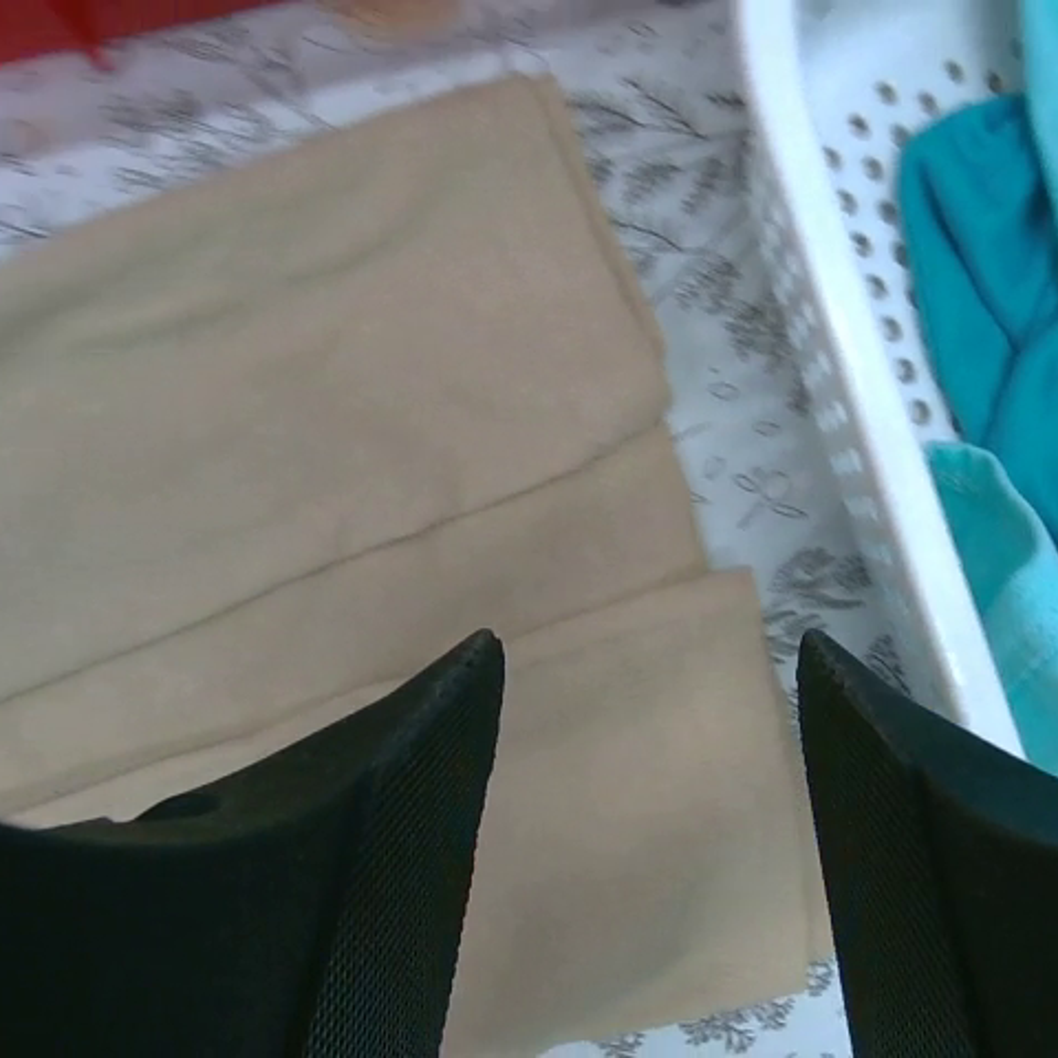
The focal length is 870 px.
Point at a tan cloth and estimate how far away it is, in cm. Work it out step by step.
Location: (333, 342)
Edge pixels: (172, 194), (321, 567)
Apparent size = √((321 − 172)² + (567 − 194)²) = 402 px
Physical size ≈ 9.7 cm
Depth = focal length × physical size ÷ apparent size = 870 × 9.7 ÷ 402 = 21.0 cm
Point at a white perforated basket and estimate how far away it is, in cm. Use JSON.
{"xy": [847, 76], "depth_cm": 23.1}
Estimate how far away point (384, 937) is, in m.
0.087
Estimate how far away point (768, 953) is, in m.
0.237
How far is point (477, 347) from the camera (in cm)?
22.0
